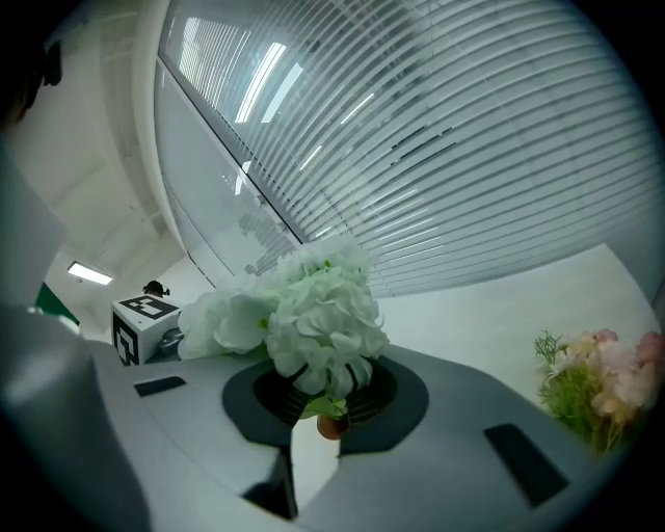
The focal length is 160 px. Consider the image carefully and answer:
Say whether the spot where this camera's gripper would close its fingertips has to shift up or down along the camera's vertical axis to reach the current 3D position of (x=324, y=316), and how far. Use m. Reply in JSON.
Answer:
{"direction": "up", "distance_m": 0.026}

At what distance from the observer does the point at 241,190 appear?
1.600ft

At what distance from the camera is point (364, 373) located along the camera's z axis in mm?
72

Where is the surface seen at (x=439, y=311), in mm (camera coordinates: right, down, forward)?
(224, 102, 281)

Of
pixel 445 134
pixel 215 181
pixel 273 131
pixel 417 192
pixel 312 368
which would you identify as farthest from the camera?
pixel 215 181

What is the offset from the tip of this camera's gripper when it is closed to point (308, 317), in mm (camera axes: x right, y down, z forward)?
(-5, -25, -31)

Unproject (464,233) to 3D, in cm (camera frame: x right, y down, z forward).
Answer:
(25.2, -5.4, 24.1)

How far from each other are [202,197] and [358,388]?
107.0cm

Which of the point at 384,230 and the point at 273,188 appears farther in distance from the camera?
the point at 273,188

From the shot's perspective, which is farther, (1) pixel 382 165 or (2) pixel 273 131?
(2) pixel 273 131

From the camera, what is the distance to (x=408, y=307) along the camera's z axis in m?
0.346

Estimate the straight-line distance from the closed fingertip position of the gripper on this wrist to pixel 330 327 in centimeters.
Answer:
3.8

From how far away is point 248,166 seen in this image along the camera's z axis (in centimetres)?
40.7

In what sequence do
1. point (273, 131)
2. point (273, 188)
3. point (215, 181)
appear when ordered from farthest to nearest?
point (215, 181) → point (273, 188) → point (273, 131)

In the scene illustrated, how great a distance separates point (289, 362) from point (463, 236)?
1.114 ft

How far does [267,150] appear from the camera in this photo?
1.145 feet

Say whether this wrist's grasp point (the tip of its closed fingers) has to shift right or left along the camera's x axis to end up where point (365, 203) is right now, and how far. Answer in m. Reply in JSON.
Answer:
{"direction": "right", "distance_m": 0.080}

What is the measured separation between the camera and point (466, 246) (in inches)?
9.93

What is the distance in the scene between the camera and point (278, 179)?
39.4 centimetres

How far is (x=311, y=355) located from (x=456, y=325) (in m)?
0.296

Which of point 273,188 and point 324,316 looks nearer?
point 324,316

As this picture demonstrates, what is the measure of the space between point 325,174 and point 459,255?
0.333m

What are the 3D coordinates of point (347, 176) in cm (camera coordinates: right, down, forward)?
(3.4, -17.8, 30.1)

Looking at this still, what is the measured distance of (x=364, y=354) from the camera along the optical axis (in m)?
0.073

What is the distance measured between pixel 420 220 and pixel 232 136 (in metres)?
0.585

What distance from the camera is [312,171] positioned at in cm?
33.3

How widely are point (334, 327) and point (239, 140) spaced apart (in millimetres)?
569
